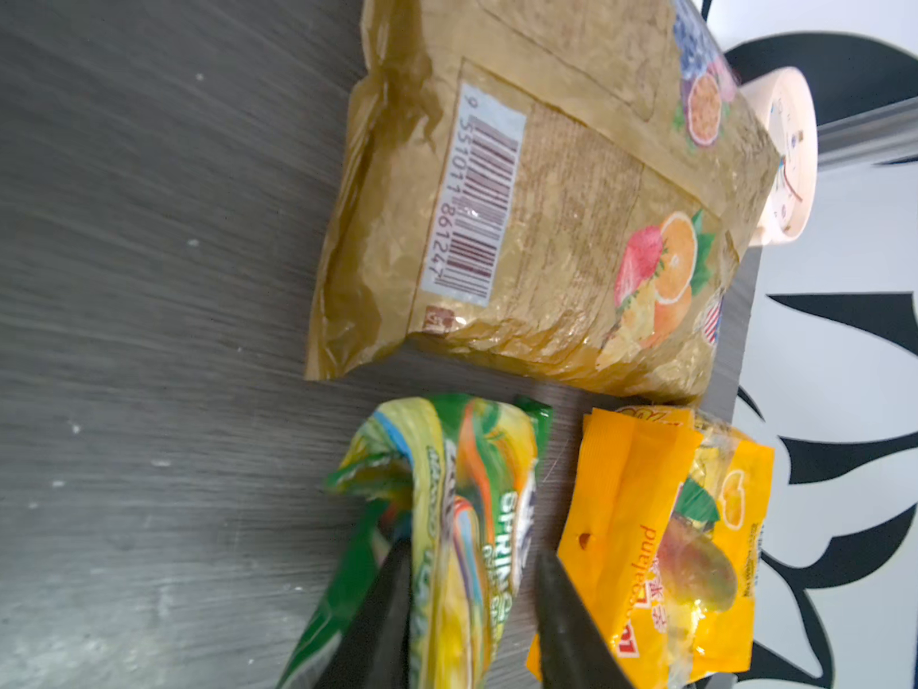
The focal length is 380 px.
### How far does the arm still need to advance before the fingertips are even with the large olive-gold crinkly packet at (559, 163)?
Something like 8.4 centimetres.

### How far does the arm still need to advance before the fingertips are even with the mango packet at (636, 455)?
Something like 8.3 centimetres.

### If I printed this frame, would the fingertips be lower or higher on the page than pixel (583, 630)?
In the frame, the fingertips appear higher than pixel (583, 630).

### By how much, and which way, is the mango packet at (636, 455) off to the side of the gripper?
7.4 centimetres right, roughly.

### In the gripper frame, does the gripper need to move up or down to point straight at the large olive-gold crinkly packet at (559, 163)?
Move up.

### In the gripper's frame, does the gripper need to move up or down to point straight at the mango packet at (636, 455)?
The gripper should go down.

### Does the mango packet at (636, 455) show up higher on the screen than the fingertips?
Yes.

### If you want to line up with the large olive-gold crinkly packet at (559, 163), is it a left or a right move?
The answer is right.

